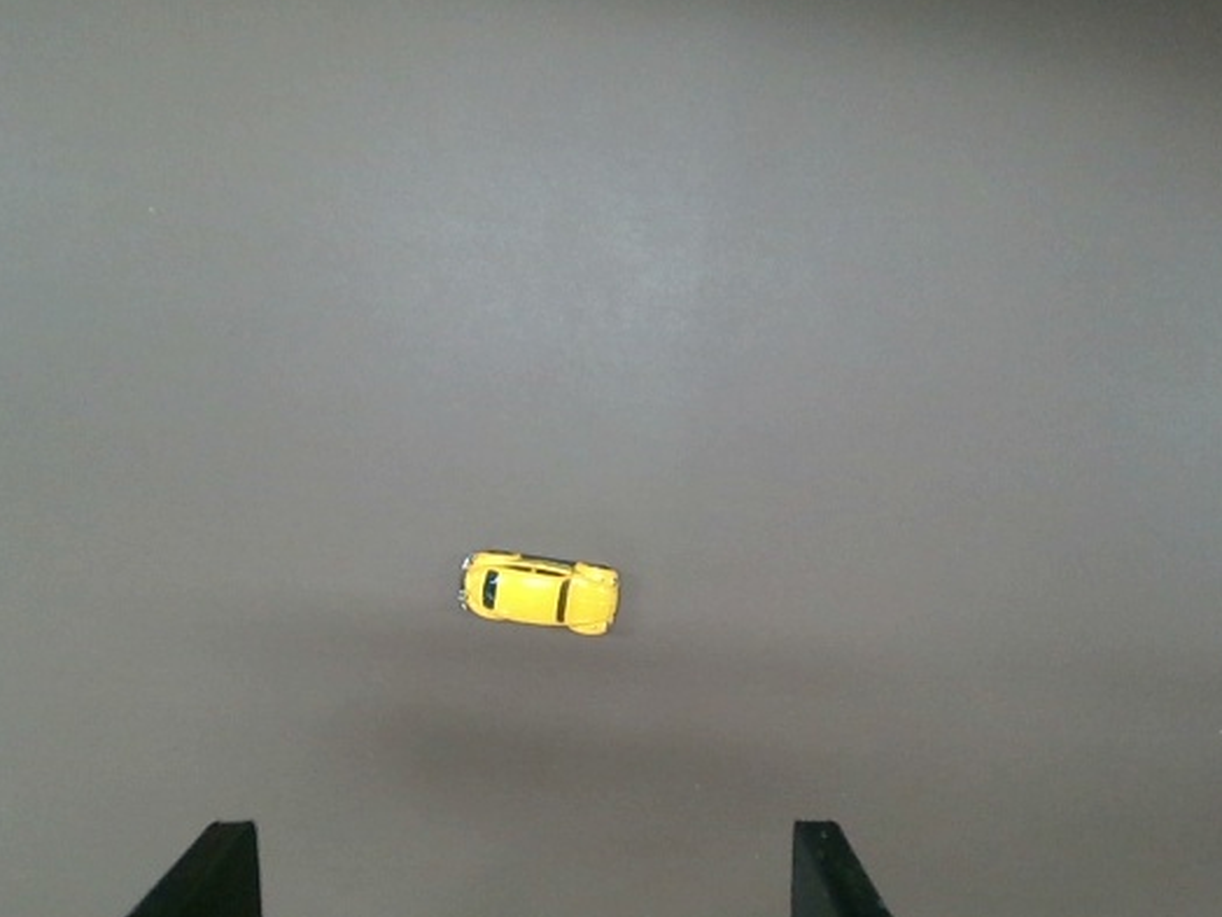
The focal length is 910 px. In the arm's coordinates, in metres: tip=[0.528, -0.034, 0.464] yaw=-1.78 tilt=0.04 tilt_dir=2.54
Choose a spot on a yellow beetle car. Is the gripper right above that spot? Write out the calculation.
Yellow beetle car: pixel (509, 584)
Where the gripper would land: (580, 502)
Offset right in the picture ≈ -0.048 m
Offset up in the picture ≈ -0.049 m
Picture right, in the arm's axes = (cos(yaw), sin(yaw)) = (cos(-1.78), sin(-1.78)) = (-0.208, -0.978)
Picture up, in the arm's axes = (-sin(yaw), cos(yaw)) = (0.978, -0.208)
Move = offset right · picture right + offset up · picture up = -0.048 · (-0.208, -0.978) + (-0.049) · (0.978, -0.208) = (-0.038, 0.057) m
Goal = tip + move = (0.528, -0.034) + (-0.038, 0.057) = (0.490, 0.023) m
Distance to move = √((-0.038)² + 0.057²) = 0.069 m
Lined up (within 0.02 m)? 0.069 ≥ 0.02, so no
